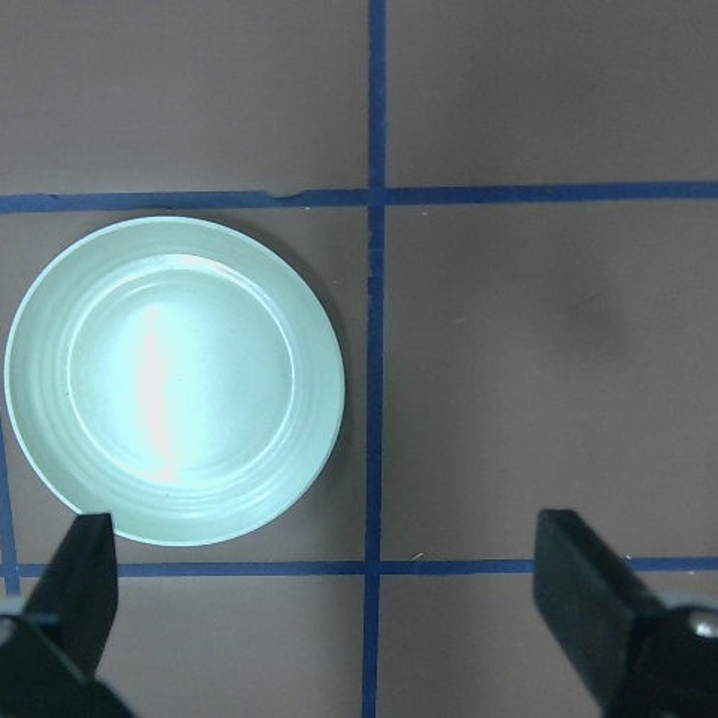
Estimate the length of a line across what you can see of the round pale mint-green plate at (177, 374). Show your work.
Physical span ≈ 19.9 cm
Edges: (21, 304), (327, 457)
Span in the image = √((327 - 21)² + (457 - 304)²) = 342 px
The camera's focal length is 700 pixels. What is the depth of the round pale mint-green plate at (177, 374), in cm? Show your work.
Distance = focal length × physical span / span in the image = 700 × 19.9 / 342 = 40.7 cm
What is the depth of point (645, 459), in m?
0.44
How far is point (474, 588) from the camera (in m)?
0.46
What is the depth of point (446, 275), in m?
0.42
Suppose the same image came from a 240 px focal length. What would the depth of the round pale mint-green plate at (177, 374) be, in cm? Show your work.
Distance = focal length × physical span / span in the image = 240 × 19.9 / 342 = 14.0 cm
